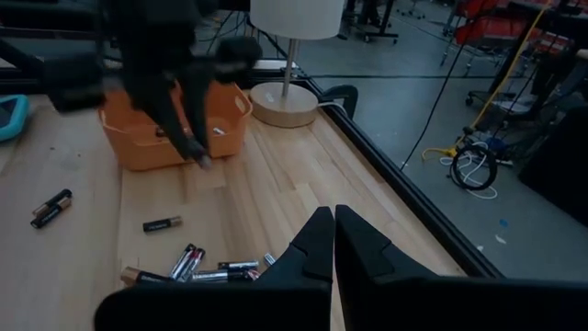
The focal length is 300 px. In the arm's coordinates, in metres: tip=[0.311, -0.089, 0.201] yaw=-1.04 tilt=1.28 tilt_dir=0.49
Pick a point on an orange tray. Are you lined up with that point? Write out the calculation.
Orange tray: pixel (145, 152)
Where the gripper would land, going straight down: below the image
Offset right in the image ≈ -0.192 m
Offset up in the image ≈ 0.248 m
Image right, in the arm's axes = (cos(yaw), sin(yaw)) = (cos(-1.04), sin(-1.04)) = (0.506, -0.862)
Image up, in the arm's axes = (-sin(yaw), cos(yaw)) = (0.862, 0.506)
Move = offset right × image right + offset up × image up = -0.192 × (0.506, -0.862) + 0.248 × (0.862, 0.506) = (0.117, 0.291) m
Target = tip + move = (0.311, -0.089) + (0.117, 0.291) = (0.428, 0.202) m
Distance to move = √(0.117² + 0.291²) = 0.314 m
Lined up (within 0.02 m)? 0.314 ≥ 0.02, so no
